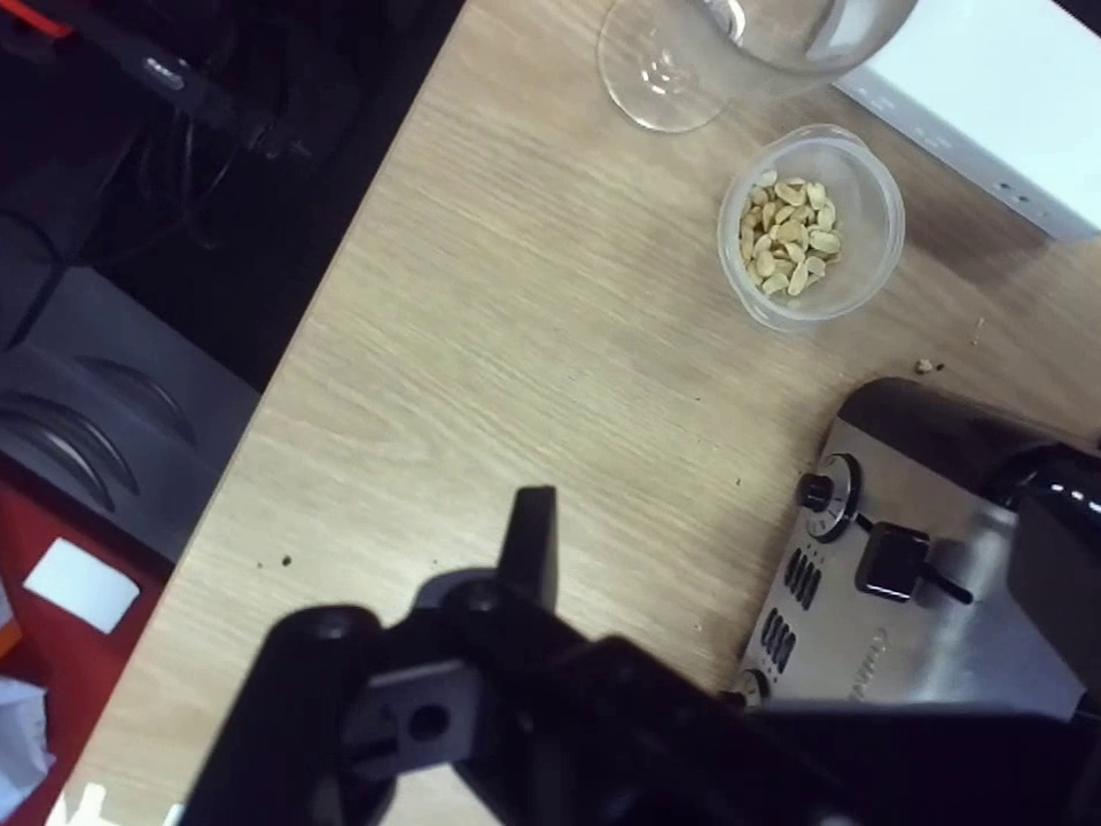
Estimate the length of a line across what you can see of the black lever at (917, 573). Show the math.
True size: about 3.0 cm
Edges: (910, 599), (929, 537)
Size in pixels = sqrt((929 - 910)^2 + (599 - 537)^2) = 65 px
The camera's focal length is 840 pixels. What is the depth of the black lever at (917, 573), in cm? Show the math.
Depth = focal length * true size / size in pixels = 840 * 3.0 / 65 = 38.8 cm
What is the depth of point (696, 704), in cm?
8.8
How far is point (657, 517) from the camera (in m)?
0.52
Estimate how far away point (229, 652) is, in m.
0.49
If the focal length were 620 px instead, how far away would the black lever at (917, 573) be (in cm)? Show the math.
Depth = focal length * true size / size in pixels = 620 * 3.0 / 65 = 28.6 cm
